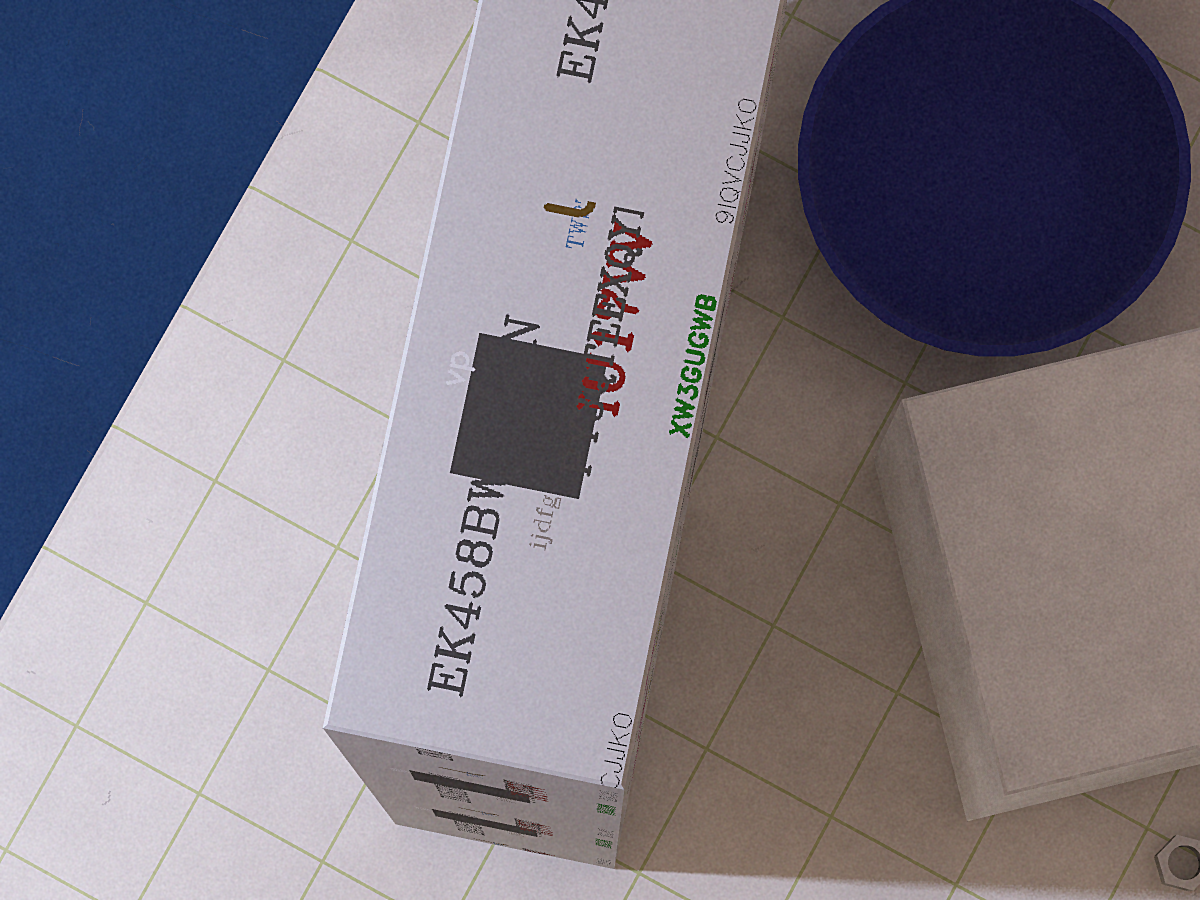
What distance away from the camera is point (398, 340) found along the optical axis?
106.5 cm

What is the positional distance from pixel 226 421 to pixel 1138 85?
0.25m

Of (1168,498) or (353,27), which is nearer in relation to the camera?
(1168,498)

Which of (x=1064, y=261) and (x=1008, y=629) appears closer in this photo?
(x=1008, y=629)

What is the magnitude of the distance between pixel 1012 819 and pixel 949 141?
0.18 m

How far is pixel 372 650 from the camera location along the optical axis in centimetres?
75.9

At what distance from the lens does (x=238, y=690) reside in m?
1.05

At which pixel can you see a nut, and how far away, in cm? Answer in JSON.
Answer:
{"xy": [1164, 866], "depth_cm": 103.8}

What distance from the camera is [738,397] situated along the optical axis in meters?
1.06

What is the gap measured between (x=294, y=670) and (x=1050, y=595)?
0.689ft

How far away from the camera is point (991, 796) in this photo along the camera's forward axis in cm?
97.8

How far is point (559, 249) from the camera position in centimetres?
77.0

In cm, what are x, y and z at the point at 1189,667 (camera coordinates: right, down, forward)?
(13.9, 5.1, 95.5)

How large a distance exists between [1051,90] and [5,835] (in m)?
0.34

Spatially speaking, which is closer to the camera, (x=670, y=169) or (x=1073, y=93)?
(x=670, y=169)

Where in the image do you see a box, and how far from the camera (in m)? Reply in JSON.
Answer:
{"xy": [551, 416], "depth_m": 0.766}

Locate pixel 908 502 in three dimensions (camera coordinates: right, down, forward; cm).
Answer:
(7.7, 1.3, 100.3)

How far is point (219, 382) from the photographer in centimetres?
106.3

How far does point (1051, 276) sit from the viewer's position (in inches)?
41.82
